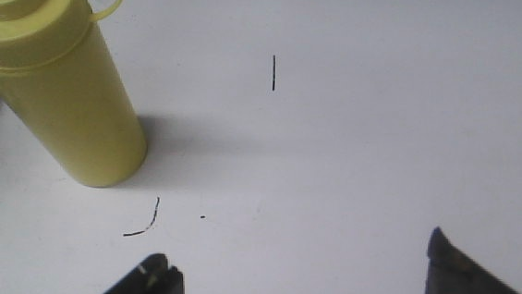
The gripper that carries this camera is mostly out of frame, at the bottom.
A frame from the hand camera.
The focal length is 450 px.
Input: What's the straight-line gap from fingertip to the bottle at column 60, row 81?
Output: around 0.179 meters
